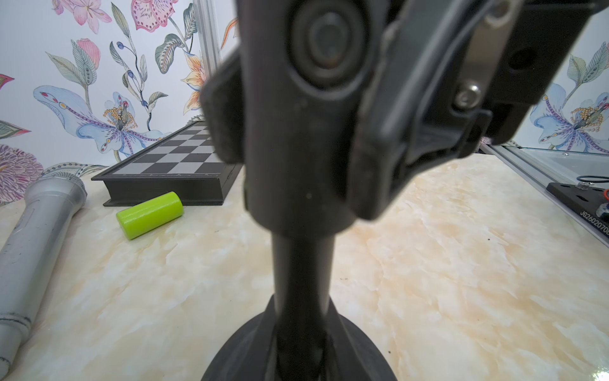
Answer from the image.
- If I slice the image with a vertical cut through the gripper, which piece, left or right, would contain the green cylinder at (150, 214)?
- left
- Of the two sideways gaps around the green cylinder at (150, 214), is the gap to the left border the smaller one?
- yes
